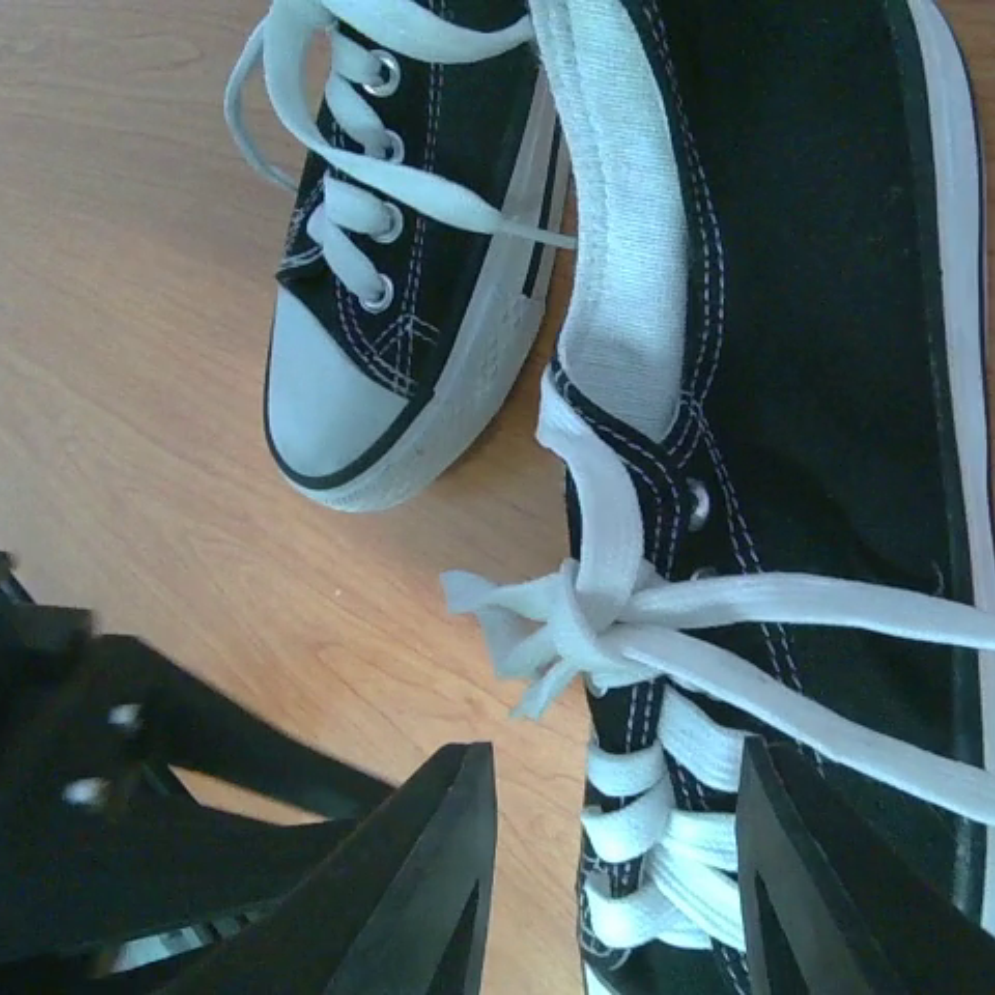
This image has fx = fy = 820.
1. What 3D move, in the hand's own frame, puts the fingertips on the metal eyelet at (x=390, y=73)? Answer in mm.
Left by 53 millimeters; up by 79 millimeters; forward by 135 millimeters
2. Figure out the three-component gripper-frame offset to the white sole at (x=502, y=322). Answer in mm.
Left by 29 millimeters; up by 23 millimeters; forward by 129 millimeters
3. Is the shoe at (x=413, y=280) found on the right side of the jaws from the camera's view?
No
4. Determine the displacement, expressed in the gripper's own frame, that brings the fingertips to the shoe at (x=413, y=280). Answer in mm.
Left by 49 millimeters; up by 34 millimeters; forward by 125 millimeters
